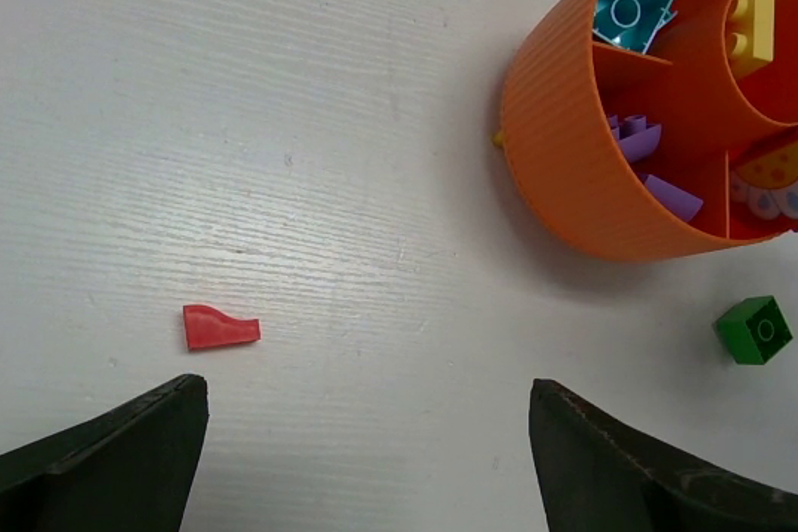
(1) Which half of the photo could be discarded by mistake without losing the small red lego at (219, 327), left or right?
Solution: right
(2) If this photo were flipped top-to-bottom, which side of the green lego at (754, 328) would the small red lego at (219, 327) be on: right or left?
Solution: left
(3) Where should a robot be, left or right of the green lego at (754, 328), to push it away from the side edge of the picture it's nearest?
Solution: right
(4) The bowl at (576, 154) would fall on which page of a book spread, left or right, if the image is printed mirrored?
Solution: left
